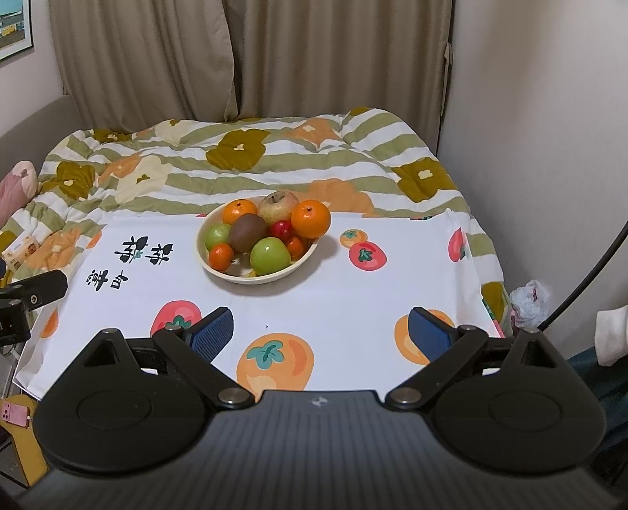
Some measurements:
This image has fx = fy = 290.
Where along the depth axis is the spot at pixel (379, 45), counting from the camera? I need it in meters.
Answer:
1.141
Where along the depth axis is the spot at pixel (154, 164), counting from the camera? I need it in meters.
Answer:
1.013
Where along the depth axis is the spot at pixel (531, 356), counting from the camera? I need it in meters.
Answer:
0.070
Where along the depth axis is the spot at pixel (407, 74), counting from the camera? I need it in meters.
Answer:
1.234
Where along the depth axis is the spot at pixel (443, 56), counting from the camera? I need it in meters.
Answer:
1.092
